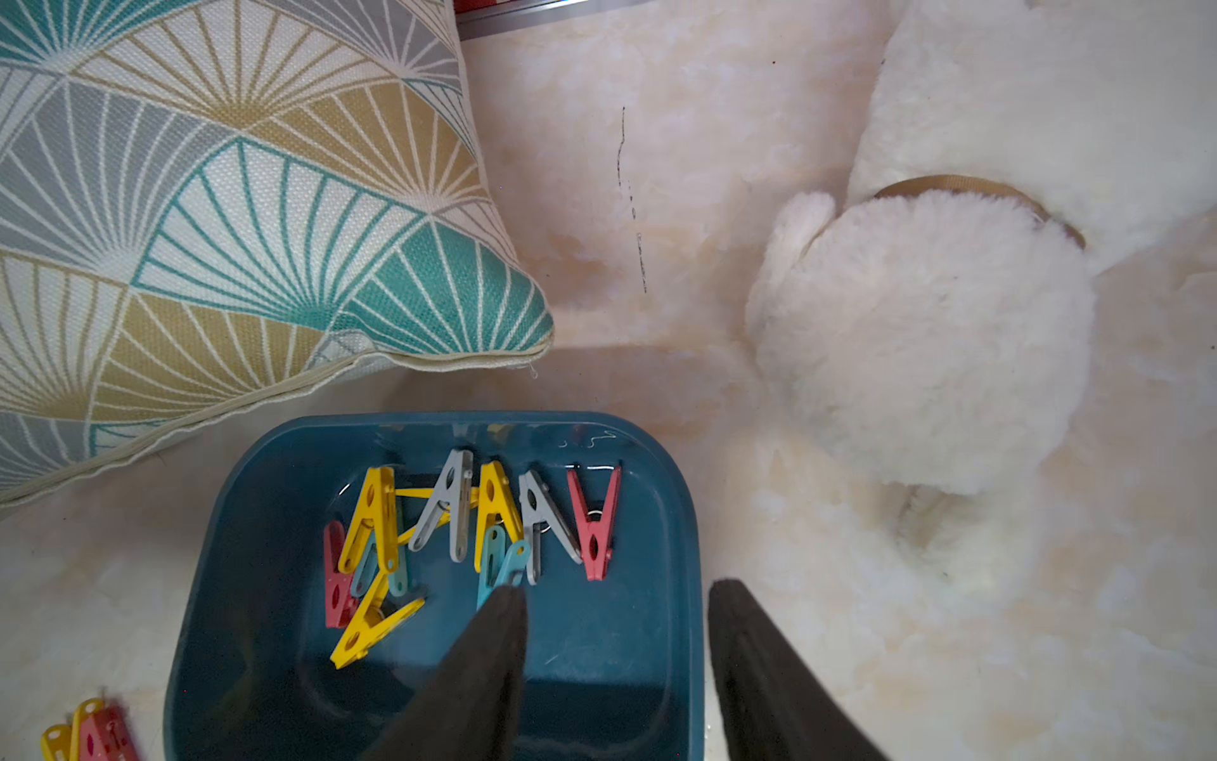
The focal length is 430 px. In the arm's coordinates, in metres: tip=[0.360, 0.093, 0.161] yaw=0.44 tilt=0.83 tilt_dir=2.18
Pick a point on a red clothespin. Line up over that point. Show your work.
Red clothespin: at (593, 529)
Where the gripper would land: (663, 573)
Gap right in the image: about -0.037 m
Gap up in the image: about 0.021 m
Image right, in the arm's axes = (cos(yaw), sin(yaw)) = (cos(0.44), sin(0.44)) = (0.905, 0.426)
Image up, in the arm's axes = (-sin(yaw), cos(yaw)) = (-0.426, 0.905)
Move = gap right * image right + gap up * image up = -0.037 * (0.905, 0.426) + 0.021 * (-0.426, 0.905) = (-0.042, 0.003) m
Target = tip + move = (0.360, 0.093) + (-0.042, 0.003) = (0.318, 0.096) m
Length of the move = sqrt((-0.042)^2 + 0.003^2) = 0.042 m
Lined up already (within 0.02 m)? 0.042 >= 0.02, so no
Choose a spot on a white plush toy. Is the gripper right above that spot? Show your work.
White plush toy: at (1041, 125)
Where the gripper would land: (663, 573)
Gap right in the image: about 0.152 m
Gap up in the image: about 0.151 m
Image right, in the arm's axes = (cos(yaw), sin(yaw)) = (cos(0.44), sin(0.44)) = (0.905, 0.426)
Image up, in the arm's axes = (-sin(yaw), cos(yaw)) = (-0.426, 0.905)
Move = gap right * image right + gap up * image up = 0.152 * (0.905, 0.426) + 0.151 * (-0.426, 0.905) = (0.073, 0.201) m
Target = tip + move = (0.360, 0.093) + (0.073, 0.201) = (0.433, 0.294) m
Length of the move = sqrt(0.073^2 + 0.201^2) = 0.214 m
Lined up (within 0.02 m)? 0.214 >= 0.02, so no
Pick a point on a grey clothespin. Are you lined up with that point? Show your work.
Grey clothespin: at (539, 511)
Where the gripper would land: (663, 573)
Gap right in the image: about -0.068 m
Gap up in the image: about 0.030 m
Image right, in the arm's axes = (cos(yaw), sin(yaw)) = (cos(0.44), sin(0.44)) = (0.905, 0.426)
Image up, in the arm's axes = (-sin(yaw), cos(yaw)) = (-0.426, 0.905)
Move = gap right * image right + gap up * image up = -0.068 * (0.905, 0.426) + 0.030 * (-0.426, 0.905) = (-0.074, -0.002) m
Target = tip + move = (0.360, 0.093) + (-0.074, -0.002) = (0.286, 0.091) m
Length of the move = sqrt((-0.074)^2 + (-0.002)^2) = 0.074 m
Lined up (within 0.02 m)? 0.074 >= 0.02, so no
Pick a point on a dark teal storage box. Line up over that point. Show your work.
Dark teal storage box: at (260, 699)
Where the gripper would land: (663, 573)
Gap right in the image: about -0.212 m
Gap up in the image: about -0.060 m
Image right, in the arm's axes = (cos(yaw), sin(yaw)) = (cos(0.44), sin(0.44)) = (0.905, 0.426)
Image up, in the arm's axes = (-sin(yaw), cos(yaw)) = (-0.426, 0.905)
Move = gap right * image right + gap up * image up = -0.212 * (0.905, 0.426) + (-0.060) * (-0.426, 0.905) = (-0.166, -0.145) m
Target = tip + move = (0.360, 0.093) + (-0.166, -0.145) = (0.194, -0.052) m
Length of the move = sqrt((-0.166)^2 + (-0.145)^2) = 0.220 m
Lined up already (within 0.02 m)? 0.220 >= 0.02, so no
